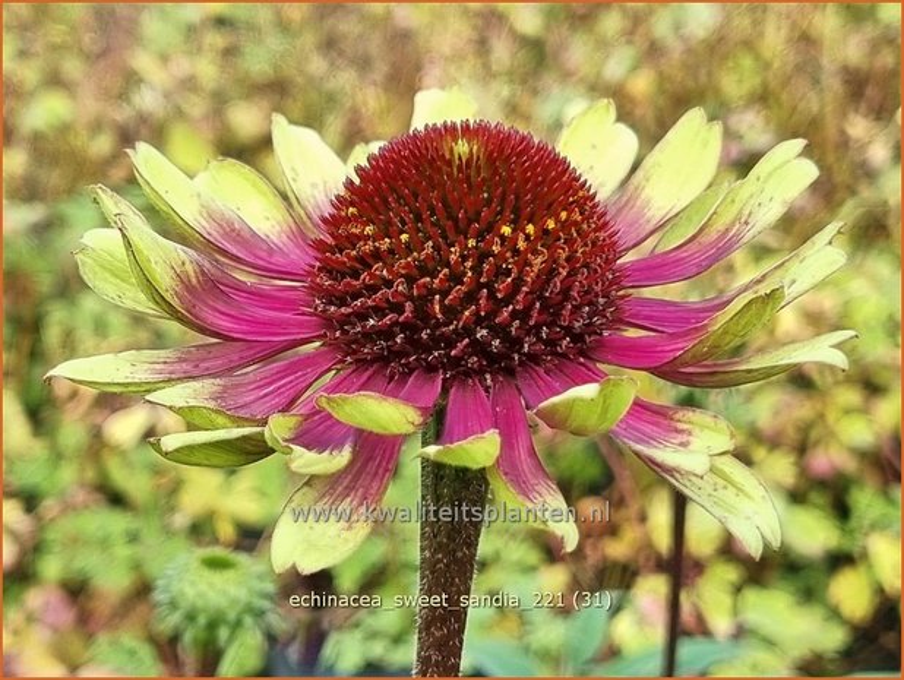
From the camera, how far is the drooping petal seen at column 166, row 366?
Approx. 6.7 inches
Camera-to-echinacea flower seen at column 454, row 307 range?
Approx. 6.6 inches
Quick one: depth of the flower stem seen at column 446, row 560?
Approx. 6.4 inches
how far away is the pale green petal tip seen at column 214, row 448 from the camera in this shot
Approx. 5.8 inches
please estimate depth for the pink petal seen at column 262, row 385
Approx. 6.8 inches
